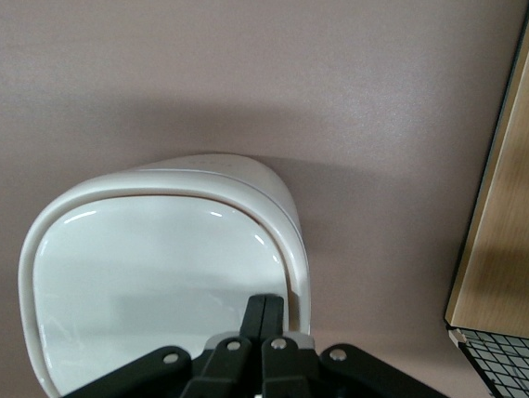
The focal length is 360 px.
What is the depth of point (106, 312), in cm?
16.3
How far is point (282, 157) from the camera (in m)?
0.281
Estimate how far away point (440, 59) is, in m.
0.264
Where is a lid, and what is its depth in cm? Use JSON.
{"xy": [137, 274], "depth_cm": 15.9}
